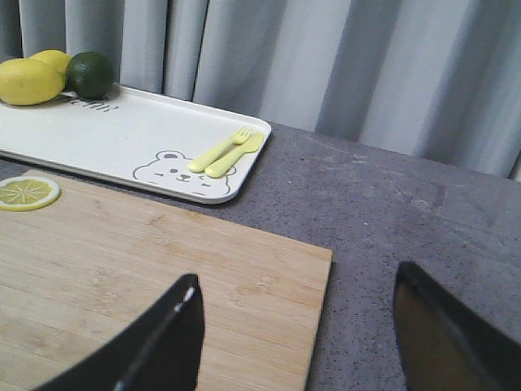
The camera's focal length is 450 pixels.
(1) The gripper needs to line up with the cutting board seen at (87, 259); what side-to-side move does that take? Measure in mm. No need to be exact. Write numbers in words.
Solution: one hundred seventy-three millimetres to the left
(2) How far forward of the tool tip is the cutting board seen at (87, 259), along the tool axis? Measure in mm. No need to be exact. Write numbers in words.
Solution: two hundred twenty-nine millimetres
